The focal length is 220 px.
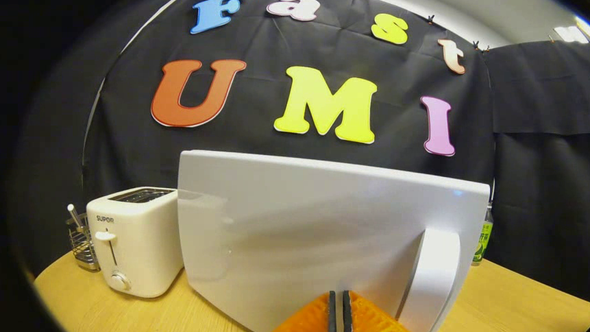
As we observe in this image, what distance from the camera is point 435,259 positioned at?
0.093m

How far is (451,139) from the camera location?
79.9 centimetres

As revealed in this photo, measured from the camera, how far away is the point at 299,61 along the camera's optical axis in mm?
769

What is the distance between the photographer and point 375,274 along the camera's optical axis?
12.4cm

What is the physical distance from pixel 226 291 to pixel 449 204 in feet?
0.844

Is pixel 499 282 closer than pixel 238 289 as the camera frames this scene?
No

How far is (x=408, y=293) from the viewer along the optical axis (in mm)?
93

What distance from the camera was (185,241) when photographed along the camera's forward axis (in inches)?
10.71

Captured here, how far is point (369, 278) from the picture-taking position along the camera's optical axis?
125 millimetres

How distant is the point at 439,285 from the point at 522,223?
3.635 ft

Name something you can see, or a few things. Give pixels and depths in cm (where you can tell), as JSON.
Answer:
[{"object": "microwave door", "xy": [318, 239], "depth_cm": 14.8}, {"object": "desk", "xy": [524, 321]}, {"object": "toaster", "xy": [133, 242]}]

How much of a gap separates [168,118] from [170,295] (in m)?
0.632

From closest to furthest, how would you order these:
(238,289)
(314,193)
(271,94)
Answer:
(314,193)
(238,289)
(271,94)

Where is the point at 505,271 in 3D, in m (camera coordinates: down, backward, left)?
(0.323, -0.332, -0.589)

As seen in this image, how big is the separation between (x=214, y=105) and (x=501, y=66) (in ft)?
5.061

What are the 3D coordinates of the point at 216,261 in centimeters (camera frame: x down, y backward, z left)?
(11.8, -22.3, 9.8)

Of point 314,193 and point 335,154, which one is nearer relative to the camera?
point 314,193

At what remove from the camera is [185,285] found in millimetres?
312
